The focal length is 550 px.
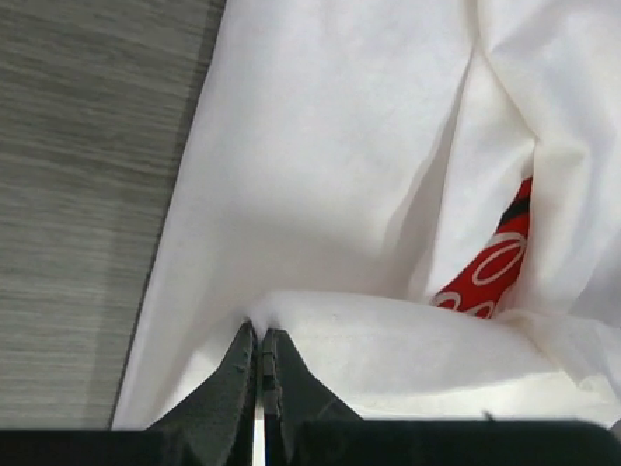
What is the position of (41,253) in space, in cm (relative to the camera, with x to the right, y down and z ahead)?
(-9.1, 0.7, 17.9)

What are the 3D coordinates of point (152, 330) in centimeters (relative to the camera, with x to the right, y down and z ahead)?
(-6.0, 3.7, 20.5)

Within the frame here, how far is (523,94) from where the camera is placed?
20.7cm

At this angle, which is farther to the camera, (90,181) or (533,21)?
(533,21)

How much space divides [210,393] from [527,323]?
185 mm

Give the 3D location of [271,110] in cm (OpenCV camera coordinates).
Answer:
(-1.4, -4.1, 18.9)

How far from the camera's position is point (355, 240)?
0.223 meters

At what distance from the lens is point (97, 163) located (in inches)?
6.91

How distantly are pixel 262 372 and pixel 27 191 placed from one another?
111 mm

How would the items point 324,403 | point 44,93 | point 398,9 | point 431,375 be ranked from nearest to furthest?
point 324,403, point 44,93, point 398,9, point 431,375

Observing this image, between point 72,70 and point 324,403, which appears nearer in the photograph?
point 324,403

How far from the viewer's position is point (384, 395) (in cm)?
20.8

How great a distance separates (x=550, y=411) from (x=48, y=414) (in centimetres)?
21.6

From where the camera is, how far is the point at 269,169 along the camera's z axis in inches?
7.76

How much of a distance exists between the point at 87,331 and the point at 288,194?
90mm

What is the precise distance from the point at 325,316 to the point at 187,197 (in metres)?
0.064

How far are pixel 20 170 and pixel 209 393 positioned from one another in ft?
0.380

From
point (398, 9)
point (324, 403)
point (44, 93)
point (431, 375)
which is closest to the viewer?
point (324, 403)

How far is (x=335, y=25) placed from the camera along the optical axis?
187mm

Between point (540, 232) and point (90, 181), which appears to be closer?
point (90, 181)

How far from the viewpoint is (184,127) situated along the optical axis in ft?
0.595

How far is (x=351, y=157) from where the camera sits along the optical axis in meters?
0.207

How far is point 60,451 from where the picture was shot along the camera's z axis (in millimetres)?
31
